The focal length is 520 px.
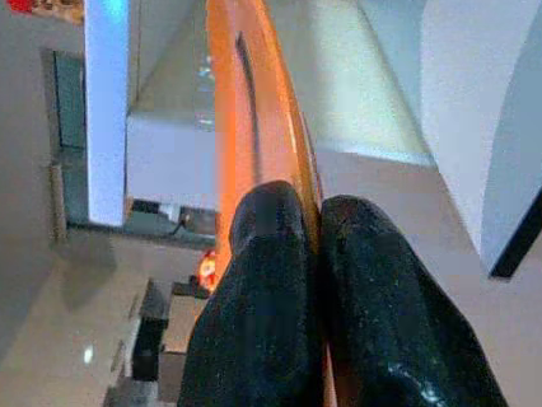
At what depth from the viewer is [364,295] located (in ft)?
0.217

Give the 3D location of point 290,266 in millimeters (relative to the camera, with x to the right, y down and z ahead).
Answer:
(3, 8, 70)

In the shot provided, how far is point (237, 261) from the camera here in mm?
73

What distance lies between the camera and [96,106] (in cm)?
46.6

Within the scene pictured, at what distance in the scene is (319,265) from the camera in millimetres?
81

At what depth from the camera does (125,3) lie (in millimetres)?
418

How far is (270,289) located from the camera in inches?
2.59

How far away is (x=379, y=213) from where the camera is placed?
0.084 meters

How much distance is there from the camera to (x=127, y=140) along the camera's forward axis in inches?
18.83

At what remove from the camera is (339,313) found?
0.229ft
